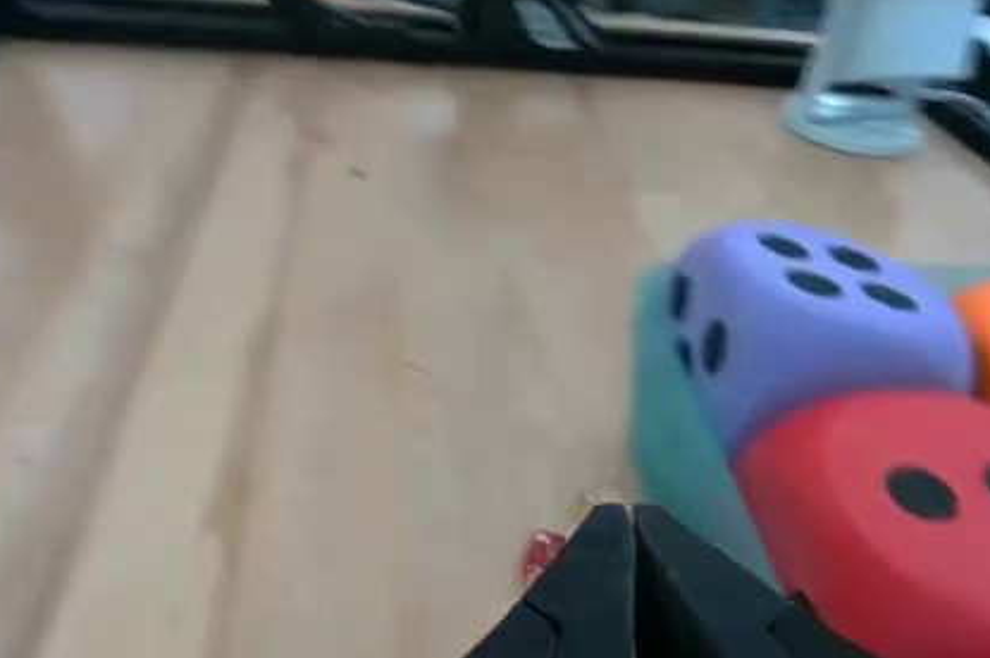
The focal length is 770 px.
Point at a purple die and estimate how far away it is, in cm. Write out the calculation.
Position in the image: (814, 320)
Endpoints: (680, 354), (931, 285)
Apparent size = √((931 - 680)² + (354 - 285)²) = 260 px
True size ≈ 7.9 cm
Depth = focal length · true size / apparent size = 770 · 7.9 / 260 = 23.4 cm
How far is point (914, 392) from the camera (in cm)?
20.2
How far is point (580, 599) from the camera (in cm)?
7.4
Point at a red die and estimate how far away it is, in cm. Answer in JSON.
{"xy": [962, 547], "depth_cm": 16.0}
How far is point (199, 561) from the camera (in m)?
0.236
